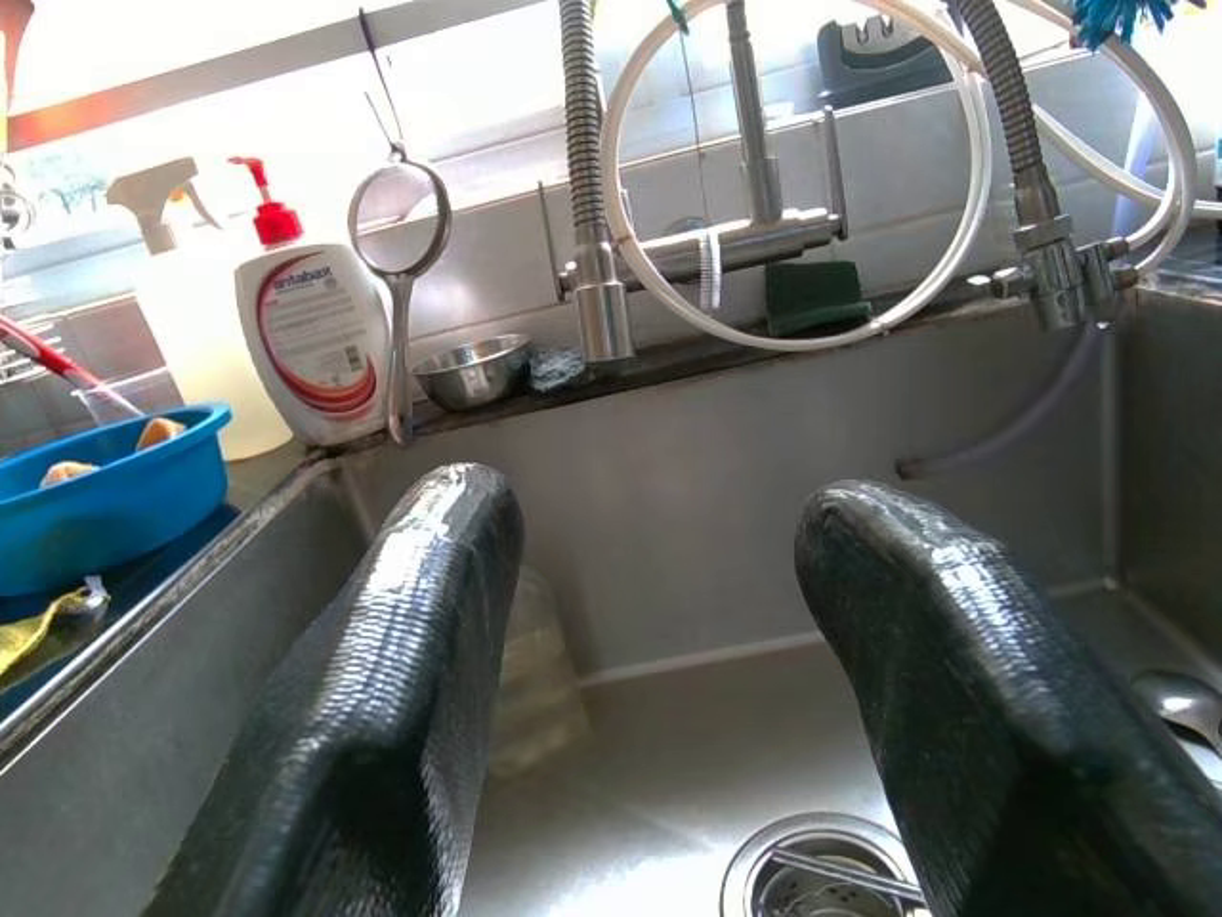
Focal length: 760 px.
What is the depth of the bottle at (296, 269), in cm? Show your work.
Real size ≈ 18.8 cm
Edges: (260, 161), (353, 438)
Apparent size = sqrt((353 - 260)^2 + (438 - 161)^2) = 292 px
Depth = focal length * real size / apparent size = 760 * 18.8 / 292 = 48.9 cm
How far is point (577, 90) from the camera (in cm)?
32.0
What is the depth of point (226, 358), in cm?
52.6
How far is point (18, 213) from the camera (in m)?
0.542
